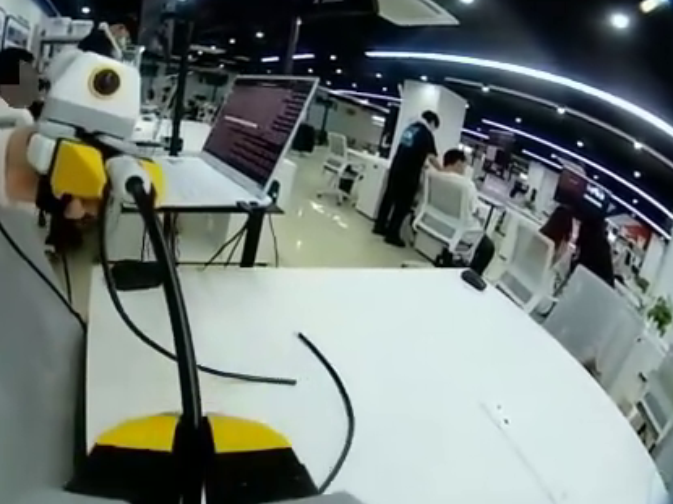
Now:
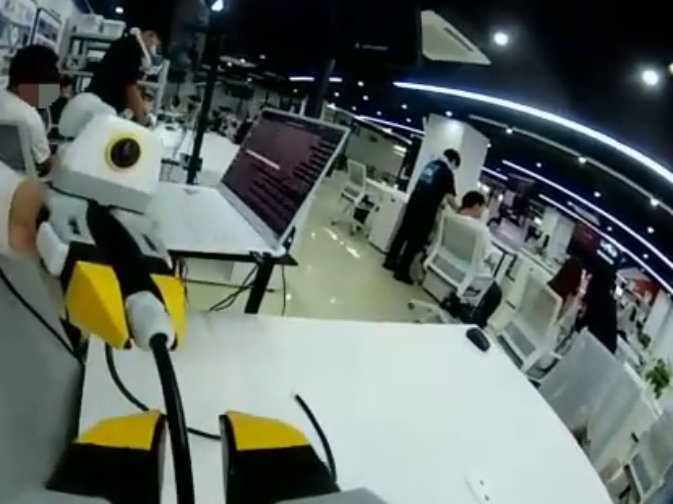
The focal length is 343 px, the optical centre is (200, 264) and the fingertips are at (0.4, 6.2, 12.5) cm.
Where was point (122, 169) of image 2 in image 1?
[104, 96]
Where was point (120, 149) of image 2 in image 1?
[102, 79]
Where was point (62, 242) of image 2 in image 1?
[49, 139]
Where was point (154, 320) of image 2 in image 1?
[131, 168]
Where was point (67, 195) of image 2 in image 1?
[55, 122]
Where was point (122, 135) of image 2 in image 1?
[103, 66]
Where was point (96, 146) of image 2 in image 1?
[79, 78]
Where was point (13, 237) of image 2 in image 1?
[9, 182]
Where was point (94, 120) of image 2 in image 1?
[76, 61]
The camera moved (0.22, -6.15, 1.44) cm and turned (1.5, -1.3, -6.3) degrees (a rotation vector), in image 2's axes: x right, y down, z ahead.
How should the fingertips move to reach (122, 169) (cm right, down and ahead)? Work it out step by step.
In image 1: (104, 96)
Lens distortion: too large to triangulate
Depth by eye ~ 24.2 cm
Right of the camera ~ -5.8 cm
Down from the camera ~ -7.0 cm
Offset = (right, down, depth) - fingertips = (-5.8, -7.0, 24.2) - (0.4, 6.2, 12.5) = (-6.2, -13.2, 11.7) cm
Is that point where the fingertips would close? no
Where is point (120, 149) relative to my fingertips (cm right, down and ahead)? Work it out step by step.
In image 1: (102, 79)
Lens distortion: too large to triangulate
Depth by eye ~ 23.7 cm
Right of the camera ~ -5.9 cm
Down from the camera ~ -8.4 cm
Offset = (right, down, depth) - fingertips = (-5.9, -8.4, 23.7) - (0.4, 6.2, 12.5) = (-6.3, -14.6, 11.2) cm
Is that point where the fingertips would close? no
